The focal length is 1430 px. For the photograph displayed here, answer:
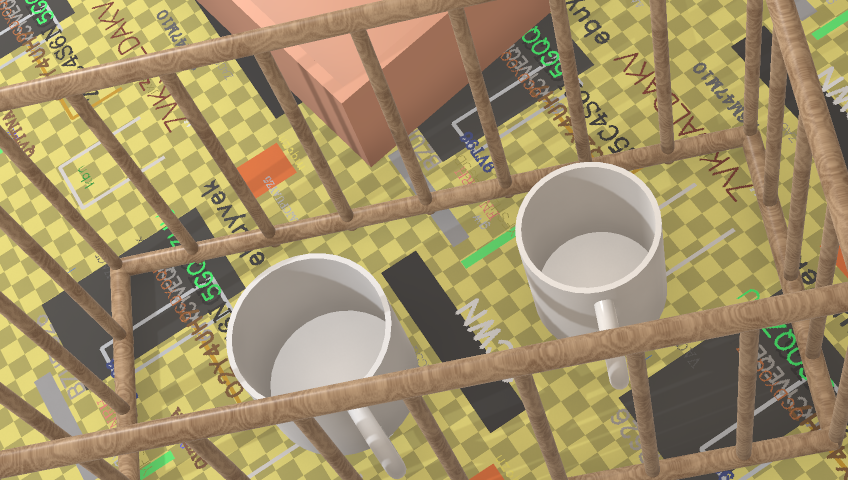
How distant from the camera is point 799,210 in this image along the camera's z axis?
68.9 centimetres

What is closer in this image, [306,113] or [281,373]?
[281,373]

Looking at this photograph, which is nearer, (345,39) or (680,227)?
(680,227)

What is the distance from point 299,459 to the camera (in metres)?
0.787

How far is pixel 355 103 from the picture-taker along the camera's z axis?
80.1 cm

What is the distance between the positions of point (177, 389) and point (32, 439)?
0.291 ft

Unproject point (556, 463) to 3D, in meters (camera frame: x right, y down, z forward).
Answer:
(0.064, 0.108, 0.691)

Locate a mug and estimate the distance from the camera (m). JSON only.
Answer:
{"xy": [320, 345], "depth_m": 0.809}

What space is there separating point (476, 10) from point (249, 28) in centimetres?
13.8

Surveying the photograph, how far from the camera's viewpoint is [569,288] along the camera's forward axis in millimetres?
711

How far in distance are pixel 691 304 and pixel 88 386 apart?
1.075 feet

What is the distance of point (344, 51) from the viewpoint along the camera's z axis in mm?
893

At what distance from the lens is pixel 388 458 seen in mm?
717

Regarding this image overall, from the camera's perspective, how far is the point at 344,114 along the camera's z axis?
31.77 inches

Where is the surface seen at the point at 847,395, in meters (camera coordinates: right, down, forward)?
(0.195, 0.072, 0.660)

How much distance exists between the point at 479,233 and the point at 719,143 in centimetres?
14.5

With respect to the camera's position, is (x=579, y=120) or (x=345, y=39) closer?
(x=579, y=120)

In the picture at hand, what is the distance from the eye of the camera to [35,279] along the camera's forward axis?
0.868 meters
